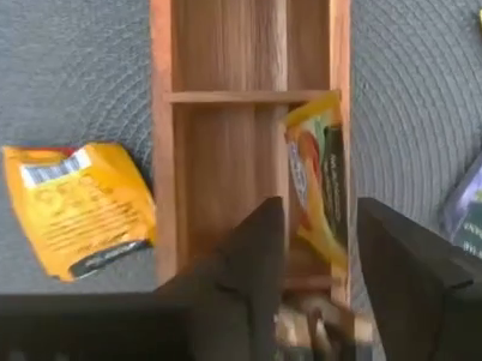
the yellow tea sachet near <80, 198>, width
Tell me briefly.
The yellow tea sachet near <80, 198> is roughly 60 millimetres across.
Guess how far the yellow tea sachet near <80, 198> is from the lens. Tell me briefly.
Looking through the camera, the yellow tea sachet near <80, 198> is about 183 millimetres away.
